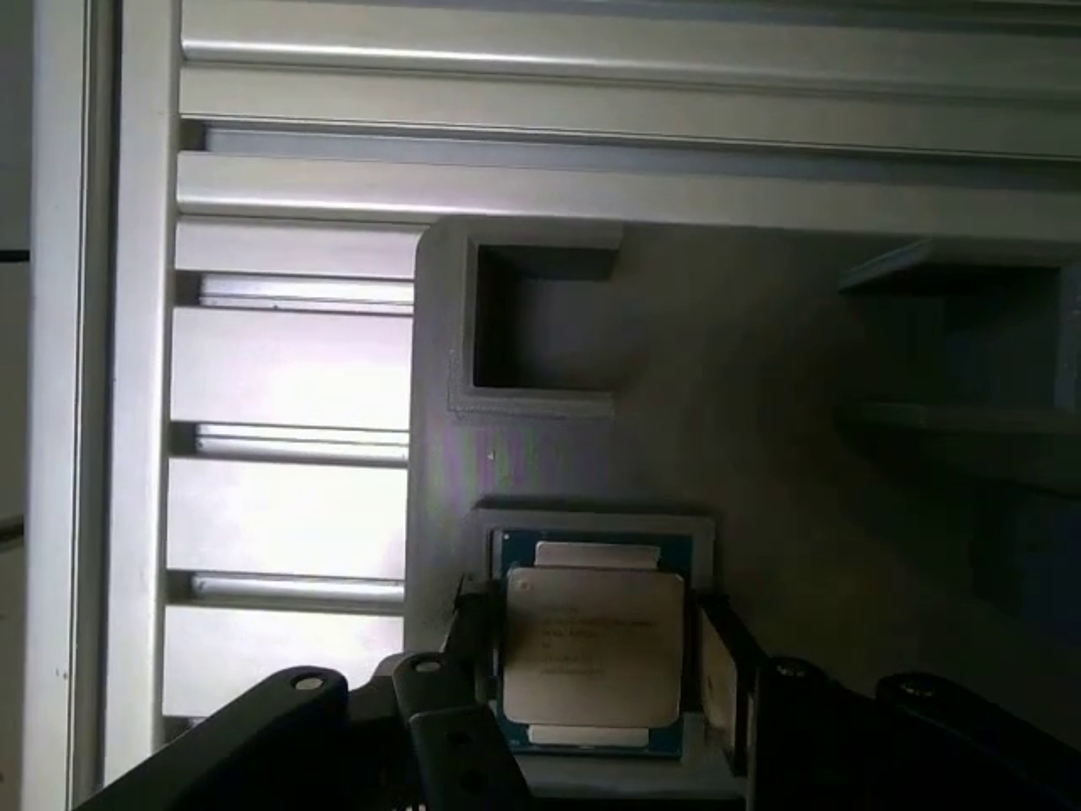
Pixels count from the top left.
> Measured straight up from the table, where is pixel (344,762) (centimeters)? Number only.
7.8
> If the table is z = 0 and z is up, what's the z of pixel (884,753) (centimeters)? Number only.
8.0
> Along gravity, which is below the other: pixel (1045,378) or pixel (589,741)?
pixel (589,741)
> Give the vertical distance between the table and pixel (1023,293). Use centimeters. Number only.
3.4
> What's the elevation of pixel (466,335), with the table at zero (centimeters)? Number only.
4.3
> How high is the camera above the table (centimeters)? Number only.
17.5
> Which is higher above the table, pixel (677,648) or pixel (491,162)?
pixel (677,648)
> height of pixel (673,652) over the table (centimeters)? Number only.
2.0
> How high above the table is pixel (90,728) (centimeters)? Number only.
0.0
